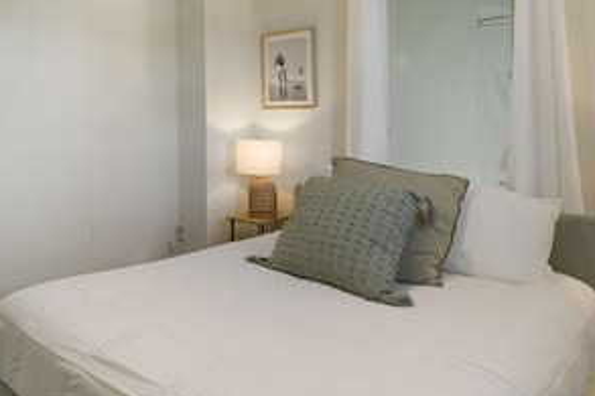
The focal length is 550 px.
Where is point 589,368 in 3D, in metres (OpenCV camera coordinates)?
(0.95, 0.55, 2.28)

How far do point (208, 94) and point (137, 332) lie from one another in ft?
7.52

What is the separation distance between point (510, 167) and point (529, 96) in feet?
1.24

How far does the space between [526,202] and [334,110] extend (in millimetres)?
1474

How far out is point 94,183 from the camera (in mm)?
3383

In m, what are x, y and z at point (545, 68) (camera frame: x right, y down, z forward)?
(1.14, -0.65, 2.89)

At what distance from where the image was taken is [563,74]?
2.87 meters

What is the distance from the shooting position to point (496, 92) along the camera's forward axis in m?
3.80

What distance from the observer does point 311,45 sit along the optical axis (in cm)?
379

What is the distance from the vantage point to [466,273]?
261 cm

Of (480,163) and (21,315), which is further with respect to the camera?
(480,163)

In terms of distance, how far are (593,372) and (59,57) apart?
291cm

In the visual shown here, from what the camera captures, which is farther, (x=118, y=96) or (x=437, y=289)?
(x=118, y=96)

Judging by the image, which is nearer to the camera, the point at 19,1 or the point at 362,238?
the point at 362,238

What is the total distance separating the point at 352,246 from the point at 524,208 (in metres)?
0.83

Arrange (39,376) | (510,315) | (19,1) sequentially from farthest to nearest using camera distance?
(19,1) > (510,315) > (39,376)

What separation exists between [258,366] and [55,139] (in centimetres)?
218

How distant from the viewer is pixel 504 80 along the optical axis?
12.3ft

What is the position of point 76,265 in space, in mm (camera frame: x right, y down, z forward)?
(-1396, 425, 3345)

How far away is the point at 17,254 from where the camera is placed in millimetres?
3023

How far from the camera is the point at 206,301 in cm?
205

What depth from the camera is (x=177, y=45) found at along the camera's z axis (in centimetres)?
380

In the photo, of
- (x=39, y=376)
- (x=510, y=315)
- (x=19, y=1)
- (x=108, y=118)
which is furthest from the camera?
(x=108, y=118)
